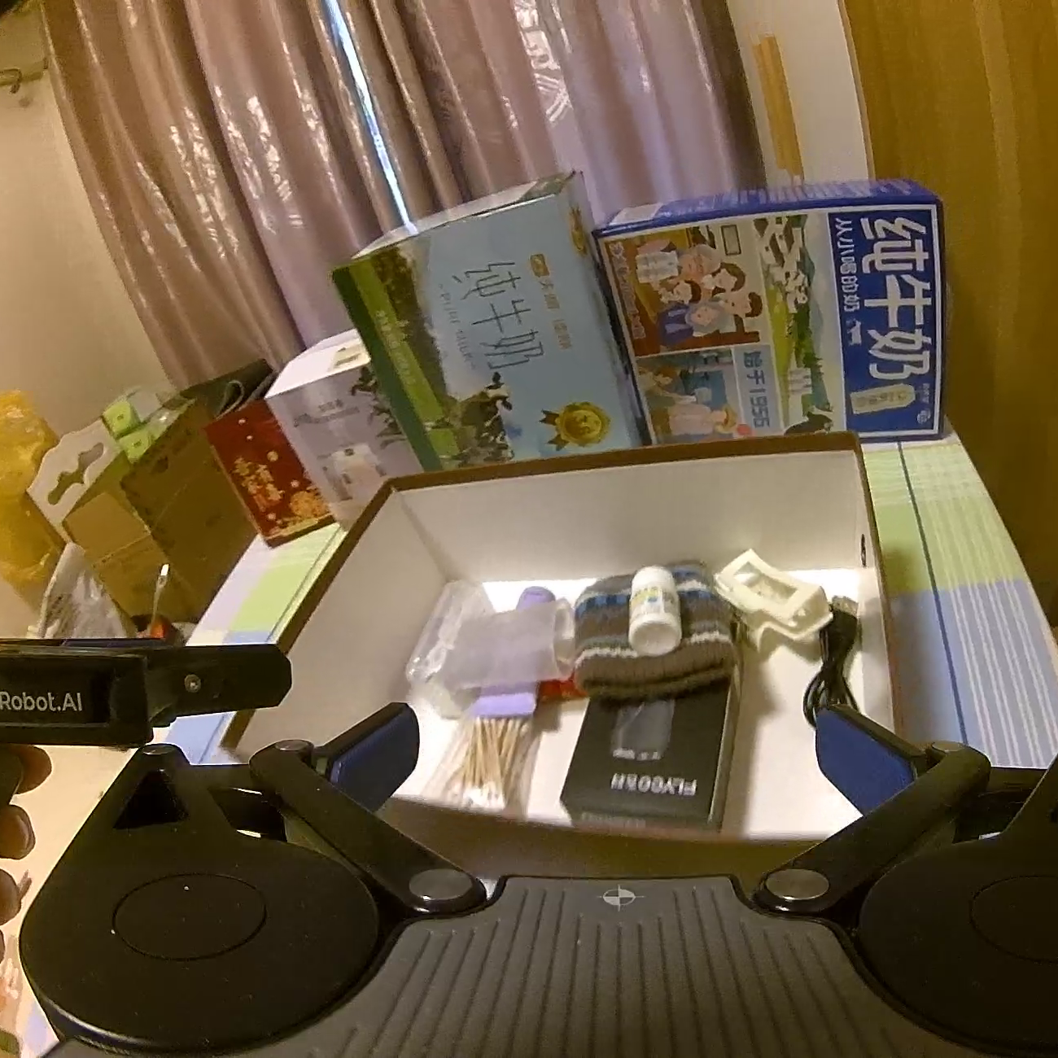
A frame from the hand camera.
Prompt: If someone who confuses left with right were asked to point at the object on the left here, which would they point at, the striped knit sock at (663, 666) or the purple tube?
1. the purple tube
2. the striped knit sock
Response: 2

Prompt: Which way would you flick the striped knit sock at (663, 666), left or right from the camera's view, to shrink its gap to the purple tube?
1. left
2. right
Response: 1

